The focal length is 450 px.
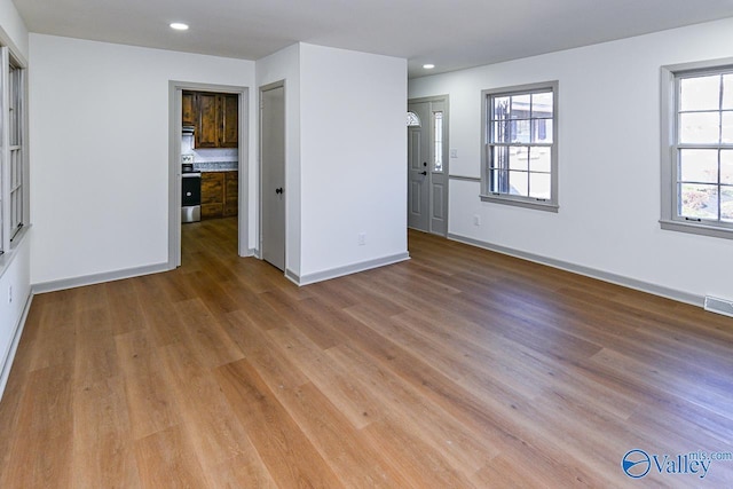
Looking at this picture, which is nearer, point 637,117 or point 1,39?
point 1,39

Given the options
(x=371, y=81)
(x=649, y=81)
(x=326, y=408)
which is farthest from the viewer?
(x=371, y=81)

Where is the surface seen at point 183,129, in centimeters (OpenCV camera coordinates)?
(-319, -200, 790)

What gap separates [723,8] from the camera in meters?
3.45

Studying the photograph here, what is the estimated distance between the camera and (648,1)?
329 centimetres

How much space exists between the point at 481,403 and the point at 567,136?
12.1 ft

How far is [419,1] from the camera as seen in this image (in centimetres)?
325

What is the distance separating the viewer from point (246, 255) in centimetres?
584

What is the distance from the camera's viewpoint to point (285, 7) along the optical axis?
10.9 feet

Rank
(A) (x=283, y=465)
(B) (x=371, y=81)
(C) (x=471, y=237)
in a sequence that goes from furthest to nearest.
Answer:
1. (C) (x=471, y=237)
2. (B) (x=371, y=81)
3. (A) (x=283, y=465)

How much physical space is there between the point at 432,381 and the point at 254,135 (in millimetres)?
3998

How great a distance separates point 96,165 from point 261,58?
7.05 ft

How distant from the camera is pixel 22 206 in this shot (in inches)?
156

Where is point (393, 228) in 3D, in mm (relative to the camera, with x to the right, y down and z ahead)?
(328, -195, 5504)

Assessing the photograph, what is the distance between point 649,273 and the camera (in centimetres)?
442

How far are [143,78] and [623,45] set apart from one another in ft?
15.9

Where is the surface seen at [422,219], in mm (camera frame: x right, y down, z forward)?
(911, -413, 7406)

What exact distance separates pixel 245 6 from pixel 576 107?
3.57 meters

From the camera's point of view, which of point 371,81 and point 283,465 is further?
point 371,81

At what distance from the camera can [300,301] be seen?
4.19 metres

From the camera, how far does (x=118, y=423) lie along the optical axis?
2316 millimetres

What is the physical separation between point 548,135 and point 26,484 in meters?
5.47

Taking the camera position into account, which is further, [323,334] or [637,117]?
[637,117]
